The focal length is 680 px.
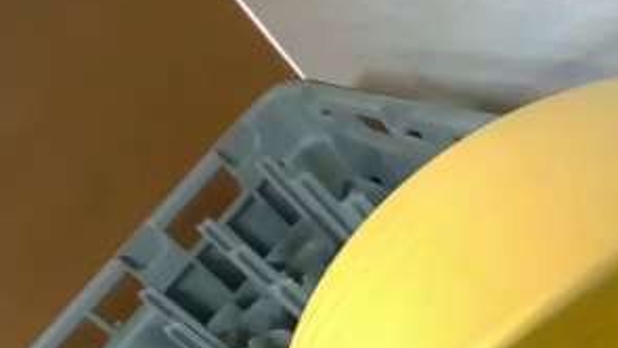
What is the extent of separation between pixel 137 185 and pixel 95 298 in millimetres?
222

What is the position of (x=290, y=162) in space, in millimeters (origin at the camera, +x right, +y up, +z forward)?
(-14, 8, 495)

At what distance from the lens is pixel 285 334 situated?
0.422 metres

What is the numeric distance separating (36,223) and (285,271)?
0.922 feet

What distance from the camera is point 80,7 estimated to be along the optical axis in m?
0.612

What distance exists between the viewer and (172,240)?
0.470 meters

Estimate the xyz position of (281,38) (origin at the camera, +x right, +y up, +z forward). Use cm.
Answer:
(-2.8, 13.4, 68.5)

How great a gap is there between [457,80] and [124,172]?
33.9cm

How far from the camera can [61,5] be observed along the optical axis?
0.604m

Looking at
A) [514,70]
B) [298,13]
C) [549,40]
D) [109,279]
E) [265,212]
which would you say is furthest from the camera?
[298,13]

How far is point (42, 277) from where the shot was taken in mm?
632

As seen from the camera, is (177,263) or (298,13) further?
(298,13)

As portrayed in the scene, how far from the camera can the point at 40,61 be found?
23.77 inches

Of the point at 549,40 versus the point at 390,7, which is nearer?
the point at 549,40

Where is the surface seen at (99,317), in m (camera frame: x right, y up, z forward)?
(-0.143, -0.098, 0.455)

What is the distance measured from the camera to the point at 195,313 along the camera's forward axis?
481 mm

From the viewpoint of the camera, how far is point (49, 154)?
0.618 metres

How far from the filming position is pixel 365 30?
0.517 m

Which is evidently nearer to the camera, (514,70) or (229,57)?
(514,70)

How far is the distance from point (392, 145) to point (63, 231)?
36.7cm

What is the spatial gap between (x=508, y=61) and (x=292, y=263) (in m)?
0.195

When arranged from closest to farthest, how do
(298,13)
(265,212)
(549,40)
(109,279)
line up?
(549,40)
(109,279)
(265,212)
(298,13)

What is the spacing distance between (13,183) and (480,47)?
42.7cm
